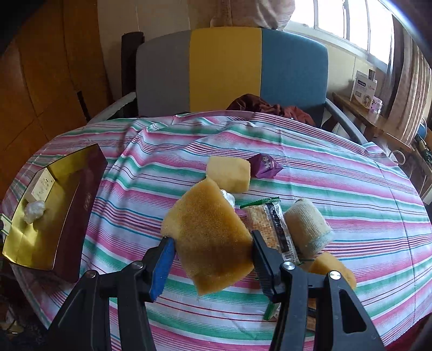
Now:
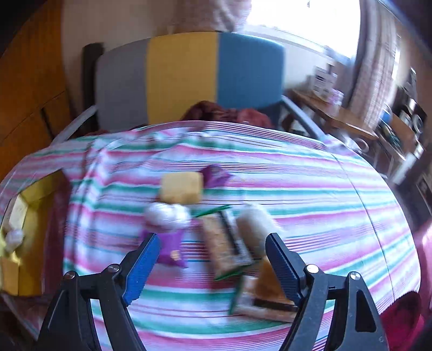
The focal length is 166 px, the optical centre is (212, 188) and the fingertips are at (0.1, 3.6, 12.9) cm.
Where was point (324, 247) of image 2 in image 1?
[365, 256]
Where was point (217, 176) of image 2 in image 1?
[266, 166]
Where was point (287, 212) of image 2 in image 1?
[333, 214]
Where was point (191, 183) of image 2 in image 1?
[238, 170]
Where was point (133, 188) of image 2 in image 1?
[174, 170]
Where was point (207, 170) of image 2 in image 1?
[255, 159]
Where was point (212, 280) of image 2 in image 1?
[252, 279]
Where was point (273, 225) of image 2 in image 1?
[324, 224]
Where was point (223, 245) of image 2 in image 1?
[269, 240]
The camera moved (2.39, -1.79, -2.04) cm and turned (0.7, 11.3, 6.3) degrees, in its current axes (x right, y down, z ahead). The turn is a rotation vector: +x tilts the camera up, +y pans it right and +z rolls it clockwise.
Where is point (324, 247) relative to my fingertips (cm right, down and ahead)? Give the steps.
Same point in image 1: (365, 256)
Lens distortion: too large to triangulate
Estimated depth ≈ 22.6 cm
Right of the camera ≈ 19.4 cm
Down from the camera ≈ 10.4 cm
From the fingertips = (right, down, depth) - fingertips = (19.4, 10.4, 22.6) - (0.1, 3.6, 12.9) = (19.3, 6.8, 9.7) cm
Is that point where the fingertips would close? no
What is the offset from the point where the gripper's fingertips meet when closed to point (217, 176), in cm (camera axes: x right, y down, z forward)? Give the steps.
Same point in image 1: (266, 166)
Lens distortion: too large to triangulate
Estimated depth ≈ 28.9 cm
Right of the camera = (x - centre x) · depth / focal length = (217 - 212) · 28.9 / 166 = 0.9 cm
Down from the camera = (y - centre y) · depth / focal length = (176 - 188) · 28.9 / 166 = -2.1 cm
From the fingertips = (right, down, depth) - fingertips = (0.9, -2.1, 28.9) - (0.1, 3.6, 12.9) = (0.8, -5.7, 16.0) cm
Is that point where the fingertips would close? no
